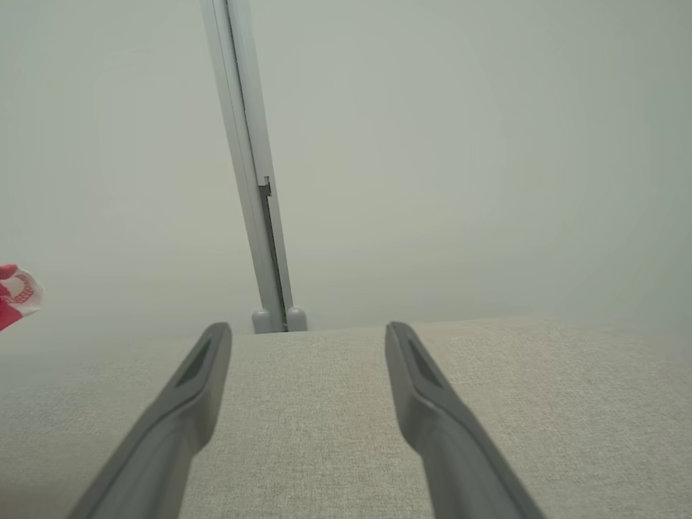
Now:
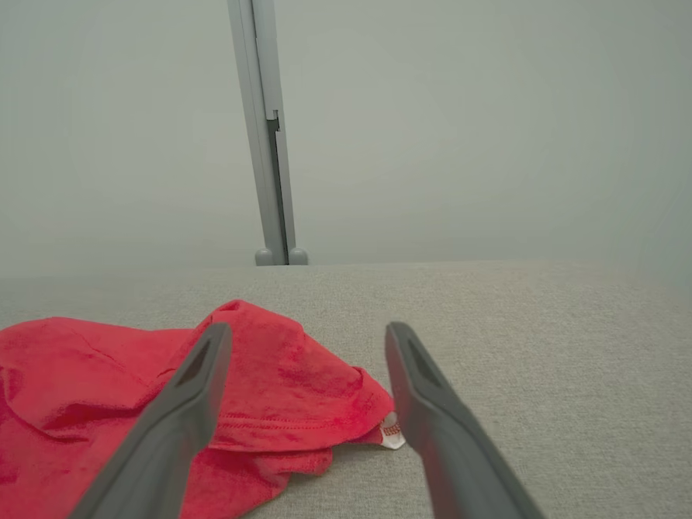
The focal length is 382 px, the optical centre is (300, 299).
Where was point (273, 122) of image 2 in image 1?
[265, 187]
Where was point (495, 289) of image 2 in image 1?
[502, 354]
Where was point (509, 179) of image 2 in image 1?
[503, 230]
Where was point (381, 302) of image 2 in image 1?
[382, 375]
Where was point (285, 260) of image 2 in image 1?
[283, 319]
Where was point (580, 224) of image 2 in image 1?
[580, 270]
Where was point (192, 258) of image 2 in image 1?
[188, 322]
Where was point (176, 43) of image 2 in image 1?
[168, 119]
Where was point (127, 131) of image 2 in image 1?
[121, 202]
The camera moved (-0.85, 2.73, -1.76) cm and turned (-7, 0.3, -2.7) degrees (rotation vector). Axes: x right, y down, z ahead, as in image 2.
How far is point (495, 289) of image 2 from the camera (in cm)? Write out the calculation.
Match in image 1: (502, 354)
Lens distortion: small
Corrected for the turn = (502, 354) rotated by (7, -0.3, 2.7) degrees = (495, 316)
Shift in y = 316 - 289 = 27 px
Pixels from centre = 316 - 299 = 17 px
Depth = (focal length × move down - pixels from centre × move ahead) / shift = (382 × 2.73 - 17 × (-1.76)) / 27 = (1042.86 - (-29.92)) / 27 = 1072.78 / 27 = 39.7 cm
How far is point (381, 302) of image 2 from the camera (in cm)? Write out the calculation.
Match in image 1: (382, 375)
Lens distortion: small
Corrected for the turn = (382, 375) rotated by (7, -0.3, 2.7) degrees = (376, 331)
Shift in y = 331 - 302 = 29 px
Pixels from centre = 331 - 299 = 32 px
Depth = (focal length × move down - pixels from centre × move ahead) / shift = (382 × 2.73 - 32 × (-1.76)) / 29 = (1042.86 - (-56.32)) / 29 = 1099.18 / 29 = 37.9 cm
